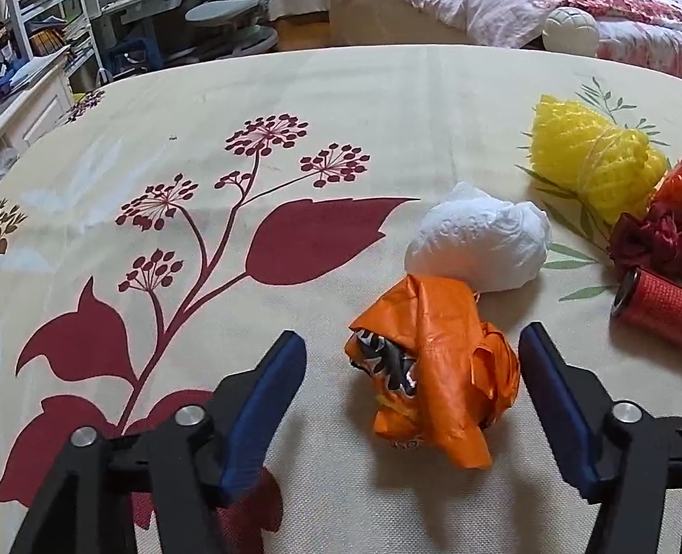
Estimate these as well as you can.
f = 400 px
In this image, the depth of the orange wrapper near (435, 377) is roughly 99 millimetres.
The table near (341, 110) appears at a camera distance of 267 millimetres.
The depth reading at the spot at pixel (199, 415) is 80 millimetres.
